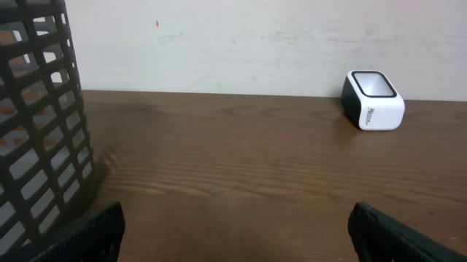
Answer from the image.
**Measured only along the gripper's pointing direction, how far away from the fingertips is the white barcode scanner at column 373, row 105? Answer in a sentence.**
The gripper's remaining advance to be level with the white barcode scanner at column 373, row 105 is 0.352 m.

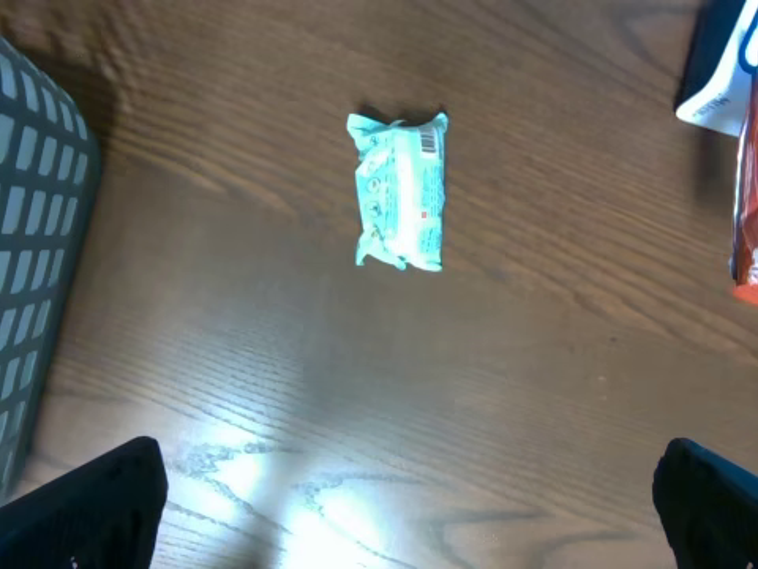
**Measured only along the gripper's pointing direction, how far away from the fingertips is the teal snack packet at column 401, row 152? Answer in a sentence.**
The gripper's remaining advance to be level with the teal snack packet at column 401, row 152 is 0.317 m.

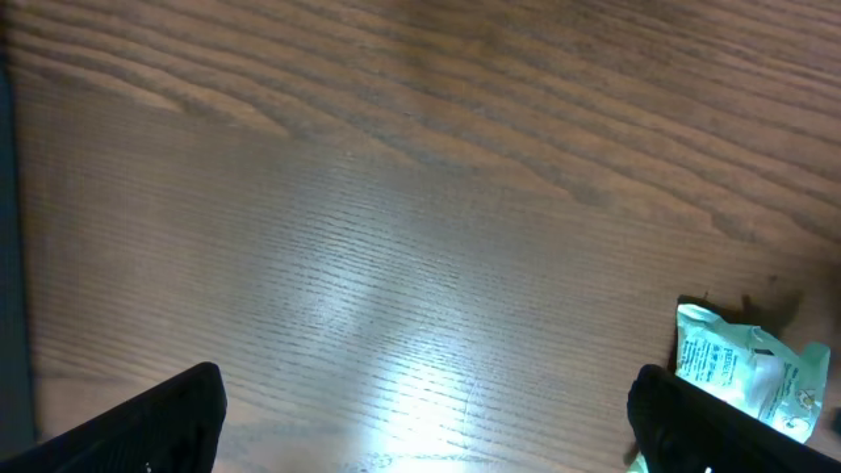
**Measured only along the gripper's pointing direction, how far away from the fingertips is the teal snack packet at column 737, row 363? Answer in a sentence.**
The gripper's remaining advance to be level with the teal snack packet at column 737, row 363 is 0.103 m.

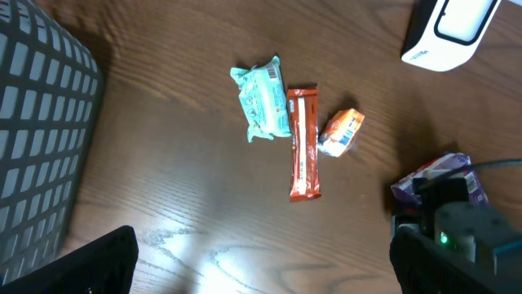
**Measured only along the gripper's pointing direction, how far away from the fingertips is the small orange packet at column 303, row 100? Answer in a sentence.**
The gripper's remaining advance to be level with the small orange packet at column 303, row 100 is 0.330 m.

